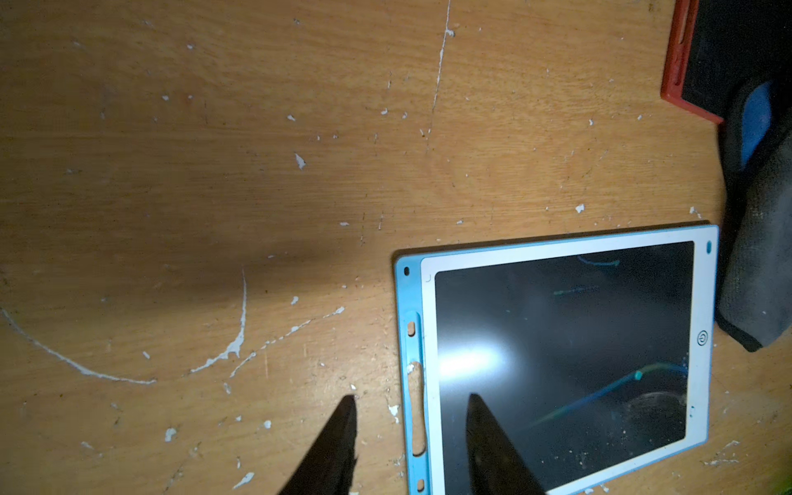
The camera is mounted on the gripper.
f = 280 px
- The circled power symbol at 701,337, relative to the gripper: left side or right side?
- Right
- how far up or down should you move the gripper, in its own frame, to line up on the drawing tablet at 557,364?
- Down by 7.5 centimetres
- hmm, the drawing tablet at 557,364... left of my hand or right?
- Right
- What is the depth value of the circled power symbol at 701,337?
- Around 24.7 centimetres
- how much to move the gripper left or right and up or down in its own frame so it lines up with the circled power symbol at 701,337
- Right by 26.7 centimetres, down by 9.0 centimetres
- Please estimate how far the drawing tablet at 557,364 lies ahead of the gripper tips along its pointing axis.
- Around 8.4 centimetres
